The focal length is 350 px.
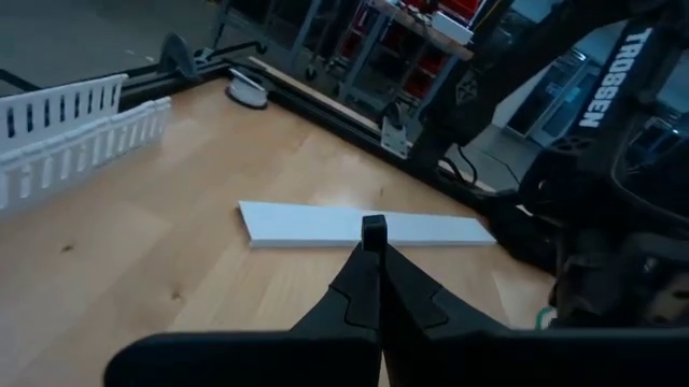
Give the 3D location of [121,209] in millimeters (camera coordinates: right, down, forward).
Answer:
(-168, 9, 258)

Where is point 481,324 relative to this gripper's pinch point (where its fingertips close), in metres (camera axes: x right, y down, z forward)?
(0.013, 0.003, -0.050)

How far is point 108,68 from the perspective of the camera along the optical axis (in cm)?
186.8

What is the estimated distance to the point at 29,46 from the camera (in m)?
1.679

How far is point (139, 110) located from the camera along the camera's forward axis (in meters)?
0.289

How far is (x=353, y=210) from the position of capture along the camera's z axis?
402mm

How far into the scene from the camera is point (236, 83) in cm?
51.4

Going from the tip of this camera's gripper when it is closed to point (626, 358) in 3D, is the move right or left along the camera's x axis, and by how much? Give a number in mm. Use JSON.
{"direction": "right", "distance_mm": 19}

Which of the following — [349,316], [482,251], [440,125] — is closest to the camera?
[349,316]

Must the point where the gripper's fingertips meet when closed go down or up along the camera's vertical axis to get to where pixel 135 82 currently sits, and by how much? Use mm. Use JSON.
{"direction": "up", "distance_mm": 144}

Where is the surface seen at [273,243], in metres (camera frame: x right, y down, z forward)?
(-0.063, 0.040, 0.301)

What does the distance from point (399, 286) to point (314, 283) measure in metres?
0.227

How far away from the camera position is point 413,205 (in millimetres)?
510

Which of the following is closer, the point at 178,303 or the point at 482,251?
the point at 178,303

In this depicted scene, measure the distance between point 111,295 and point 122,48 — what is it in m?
2.476

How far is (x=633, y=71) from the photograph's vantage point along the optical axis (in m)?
0.313

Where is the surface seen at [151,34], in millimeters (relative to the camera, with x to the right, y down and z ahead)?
(-1409, -1167, 2488)

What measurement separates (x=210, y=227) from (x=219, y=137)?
157 mm

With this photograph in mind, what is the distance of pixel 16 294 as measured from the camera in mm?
183

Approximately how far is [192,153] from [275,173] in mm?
90

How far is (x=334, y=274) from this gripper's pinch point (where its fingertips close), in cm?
21.1

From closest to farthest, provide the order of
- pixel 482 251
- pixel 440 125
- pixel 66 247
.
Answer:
pixel 66 247 < pixel 482 251 < pixel 440 125

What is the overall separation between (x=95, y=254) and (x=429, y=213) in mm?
407

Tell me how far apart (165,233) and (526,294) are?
43.5 centimetres

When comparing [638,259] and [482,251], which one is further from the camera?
[482,251]

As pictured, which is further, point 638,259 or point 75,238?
point 75,238

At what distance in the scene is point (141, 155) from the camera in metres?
0.316
